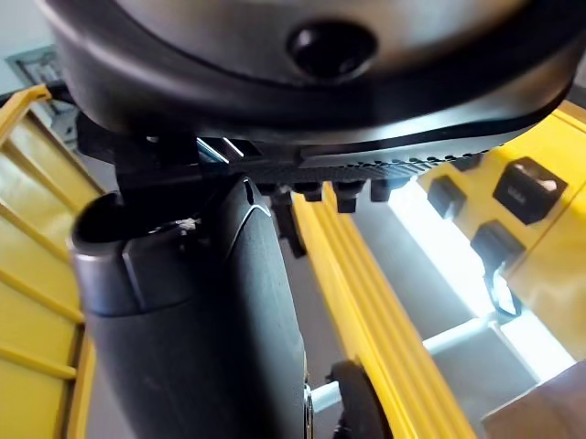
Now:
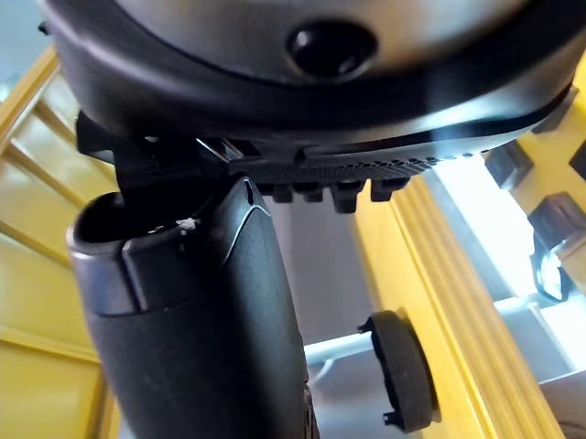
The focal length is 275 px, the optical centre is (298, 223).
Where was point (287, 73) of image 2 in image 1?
on the gripper
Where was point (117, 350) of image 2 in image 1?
on the gripper
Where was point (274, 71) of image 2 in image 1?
on the gripper
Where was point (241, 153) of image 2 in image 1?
on the gripper
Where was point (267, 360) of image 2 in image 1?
on the gripper
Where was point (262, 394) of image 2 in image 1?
on the gripper
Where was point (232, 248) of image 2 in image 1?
on the gripper
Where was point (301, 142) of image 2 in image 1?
on the gripper
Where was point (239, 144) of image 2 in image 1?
on the gripper
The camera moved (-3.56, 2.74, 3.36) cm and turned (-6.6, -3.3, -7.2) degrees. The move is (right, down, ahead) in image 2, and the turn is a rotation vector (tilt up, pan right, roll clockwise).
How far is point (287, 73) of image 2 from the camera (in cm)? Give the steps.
Same point in image 1: it moves with the camera, so can't triangulate
Estimated depth ~ 5.1 cm
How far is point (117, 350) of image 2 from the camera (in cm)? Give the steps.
Same point in image 1: it moves with the camera, so can't triangulate
Estimated depth ~ 5.0 cm
